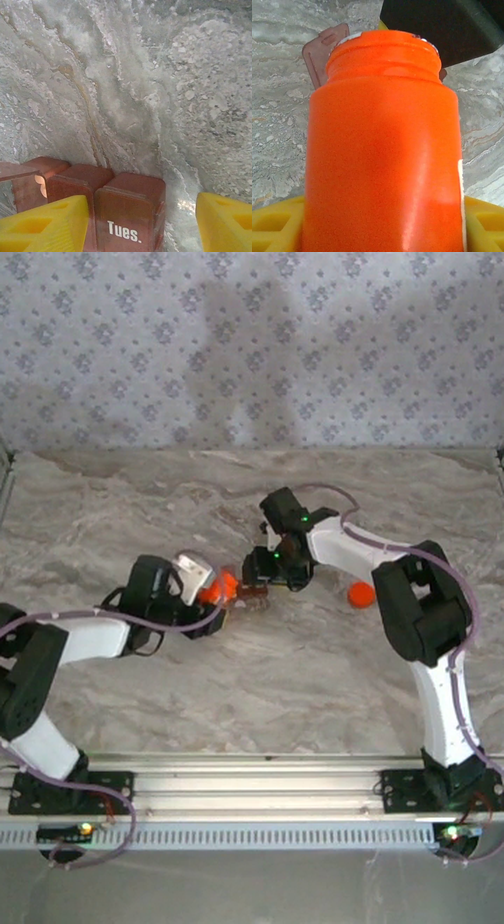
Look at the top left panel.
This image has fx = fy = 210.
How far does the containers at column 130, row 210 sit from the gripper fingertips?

Approximately 10 mm

